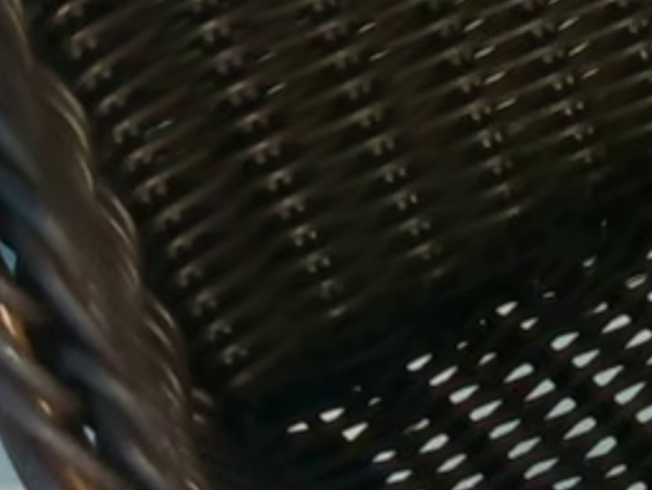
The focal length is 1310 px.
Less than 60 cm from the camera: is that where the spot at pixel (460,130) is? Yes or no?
yes

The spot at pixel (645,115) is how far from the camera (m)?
0.266 m

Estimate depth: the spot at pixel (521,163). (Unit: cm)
25.5 cm

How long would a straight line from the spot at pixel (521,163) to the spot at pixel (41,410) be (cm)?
12.8 cm

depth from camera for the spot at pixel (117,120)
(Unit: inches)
8.6 in

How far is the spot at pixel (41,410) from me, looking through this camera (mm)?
154 mm

